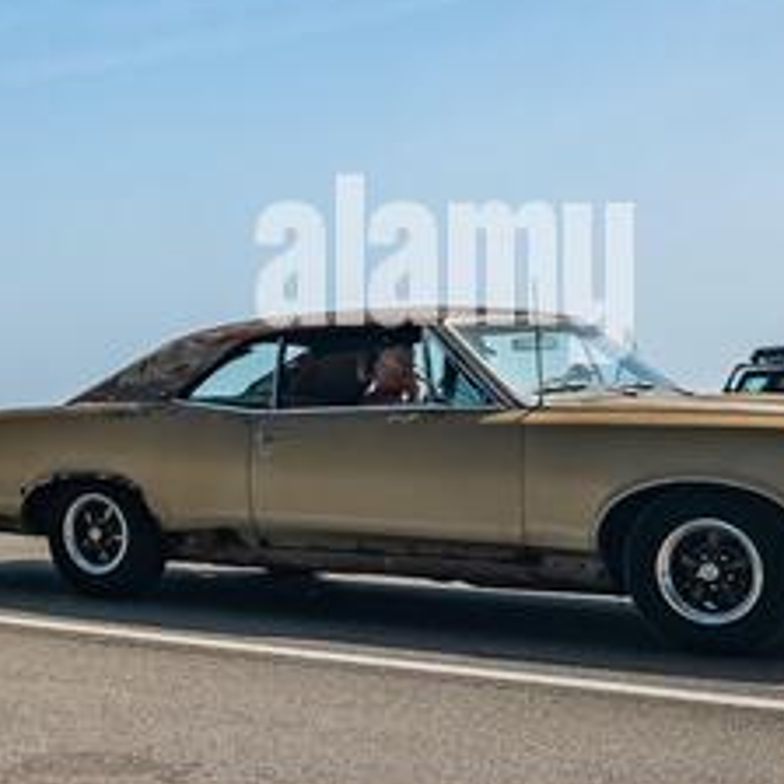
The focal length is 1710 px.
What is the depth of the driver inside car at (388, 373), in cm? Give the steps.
Edge pixels: (392, 344), (392, 403)
Physical size ≈ 31.7 cm
Size in the image = 403 − 344 = 59 px
Distance from the camera = focal length × physical size ÷ size in the image = 1710 × 31.7 ÷ 59 = 918.8 cm
